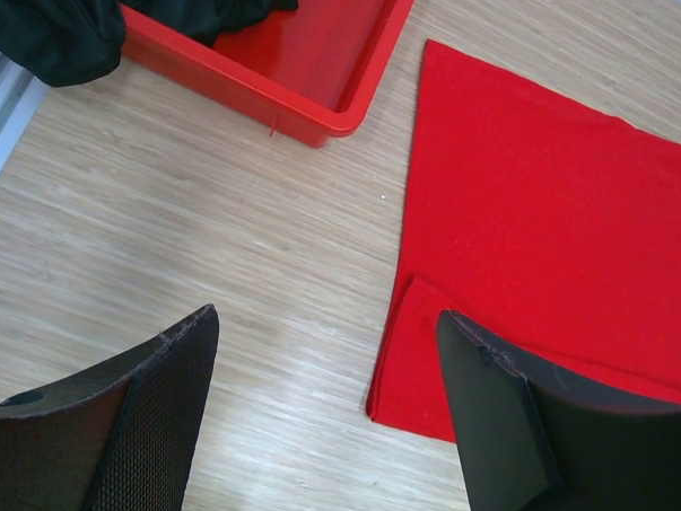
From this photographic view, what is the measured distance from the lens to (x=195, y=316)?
132 mm

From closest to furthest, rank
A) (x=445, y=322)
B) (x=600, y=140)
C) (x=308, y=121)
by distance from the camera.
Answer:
(x=445, y=322) → (x=308, y=121) → (x=600, y=140)

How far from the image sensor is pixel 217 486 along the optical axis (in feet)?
1.062

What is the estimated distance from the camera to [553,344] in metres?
0.412

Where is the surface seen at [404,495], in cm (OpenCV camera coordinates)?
(5.2, 19.6, 35.6)

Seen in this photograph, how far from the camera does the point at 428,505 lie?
359 millimetres

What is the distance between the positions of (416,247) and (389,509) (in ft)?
0.715

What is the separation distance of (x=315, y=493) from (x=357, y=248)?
7.82 inches

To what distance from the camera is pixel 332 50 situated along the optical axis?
404 millimetres

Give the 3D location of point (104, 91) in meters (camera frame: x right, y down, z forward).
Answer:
(-0.189, -0.131, 0.353)

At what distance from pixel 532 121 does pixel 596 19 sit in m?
0.168

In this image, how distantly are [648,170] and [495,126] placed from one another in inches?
7.52

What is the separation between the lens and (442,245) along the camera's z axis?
0.401m

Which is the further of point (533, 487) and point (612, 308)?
point (612, 308)

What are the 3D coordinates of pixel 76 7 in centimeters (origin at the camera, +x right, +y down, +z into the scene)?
(-15.4, -14.5, 25.8)

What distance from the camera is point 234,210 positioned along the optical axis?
362 mm

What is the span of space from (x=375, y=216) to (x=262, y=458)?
0.716 ft

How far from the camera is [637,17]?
1.699 feet

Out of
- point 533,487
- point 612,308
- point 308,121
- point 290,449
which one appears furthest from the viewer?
point 612,308

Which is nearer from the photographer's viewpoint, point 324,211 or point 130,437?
point 130,437

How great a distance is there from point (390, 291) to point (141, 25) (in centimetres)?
26.8

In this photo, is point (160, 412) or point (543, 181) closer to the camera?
point (160, 412)

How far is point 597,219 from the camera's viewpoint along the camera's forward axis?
0.451m
